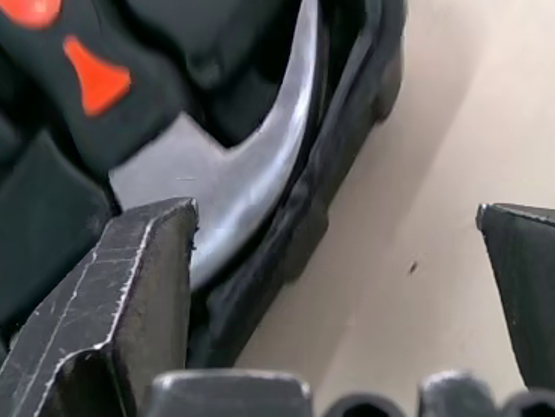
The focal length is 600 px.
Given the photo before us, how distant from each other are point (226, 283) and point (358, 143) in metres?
0.042

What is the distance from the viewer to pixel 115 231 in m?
0.081

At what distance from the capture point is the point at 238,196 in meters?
0.127

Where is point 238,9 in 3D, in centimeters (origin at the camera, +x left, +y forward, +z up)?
(0.9, 14.6, 4.9)

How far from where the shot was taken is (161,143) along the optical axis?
141 millimetres

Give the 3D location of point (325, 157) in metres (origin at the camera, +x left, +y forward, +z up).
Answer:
(-0.010, 0.124, 0.011)

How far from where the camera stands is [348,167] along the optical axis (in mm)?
135

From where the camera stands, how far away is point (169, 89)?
0.479 feet

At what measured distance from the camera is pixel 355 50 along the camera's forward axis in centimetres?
12.5

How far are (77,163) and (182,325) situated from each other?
63 mm

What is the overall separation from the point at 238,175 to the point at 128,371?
0.231 feet

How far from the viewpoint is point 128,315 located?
65mm

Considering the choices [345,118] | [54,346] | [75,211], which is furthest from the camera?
[75,211]

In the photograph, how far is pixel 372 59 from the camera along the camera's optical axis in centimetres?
12.5

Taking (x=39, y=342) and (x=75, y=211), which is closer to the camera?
(x=39, y=342)

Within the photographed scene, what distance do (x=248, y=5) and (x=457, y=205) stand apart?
69mm

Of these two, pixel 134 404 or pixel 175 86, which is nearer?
pixel 134 404

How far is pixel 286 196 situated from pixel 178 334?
0.041m

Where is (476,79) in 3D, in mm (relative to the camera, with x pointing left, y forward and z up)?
(-49, 144, 32)

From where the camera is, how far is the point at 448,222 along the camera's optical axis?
0.135m

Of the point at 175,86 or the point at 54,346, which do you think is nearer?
the point at 54,346

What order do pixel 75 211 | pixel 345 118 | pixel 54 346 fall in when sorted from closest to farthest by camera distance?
1. pixel 54 346
2. pixel 345 118
3. pixel 75 211

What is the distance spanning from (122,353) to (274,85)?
98 millimetres
